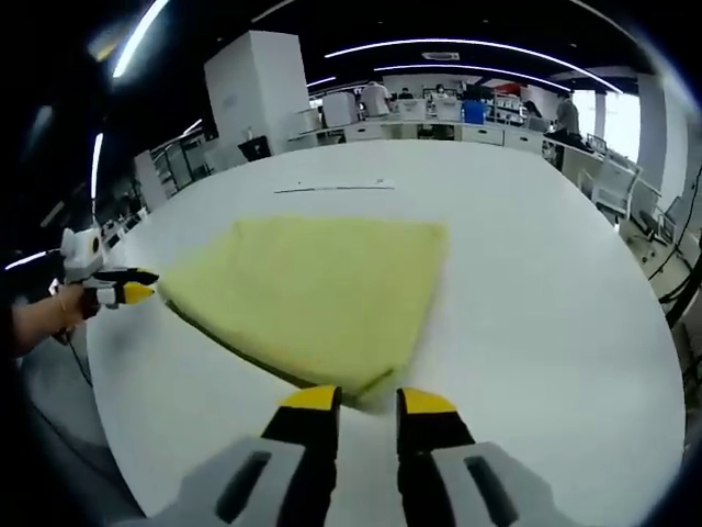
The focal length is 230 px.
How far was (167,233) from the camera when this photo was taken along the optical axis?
20.01 inches

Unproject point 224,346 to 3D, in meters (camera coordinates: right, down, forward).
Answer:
(-0.127, 0.061, 0.178)

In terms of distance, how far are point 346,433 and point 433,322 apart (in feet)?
0.34

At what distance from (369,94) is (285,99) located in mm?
1798

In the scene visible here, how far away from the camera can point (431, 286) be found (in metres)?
0.19

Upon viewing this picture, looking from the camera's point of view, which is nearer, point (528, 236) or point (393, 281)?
point (393, 281)

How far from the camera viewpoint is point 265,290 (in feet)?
0.73

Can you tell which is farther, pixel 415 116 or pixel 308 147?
pixel 308 147

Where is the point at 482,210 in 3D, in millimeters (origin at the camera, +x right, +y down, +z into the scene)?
(173, -102, 293)

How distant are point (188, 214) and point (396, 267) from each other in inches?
29.49

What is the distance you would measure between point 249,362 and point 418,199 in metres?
0.32

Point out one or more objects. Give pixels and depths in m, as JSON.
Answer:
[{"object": "strip", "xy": [332, 188], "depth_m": 0.436}, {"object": "garment", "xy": [313, 286], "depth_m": 0.214}]

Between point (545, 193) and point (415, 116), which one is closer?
point (545, 193)

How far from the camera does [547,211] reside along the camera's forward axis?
0.28 m

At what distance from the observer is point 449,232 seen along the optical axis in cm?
26.0

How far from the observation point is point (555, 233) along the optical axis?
0.761 ft

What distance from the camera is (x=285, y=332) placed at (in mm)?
177

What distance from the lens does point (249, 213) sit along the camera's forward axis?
0.42m
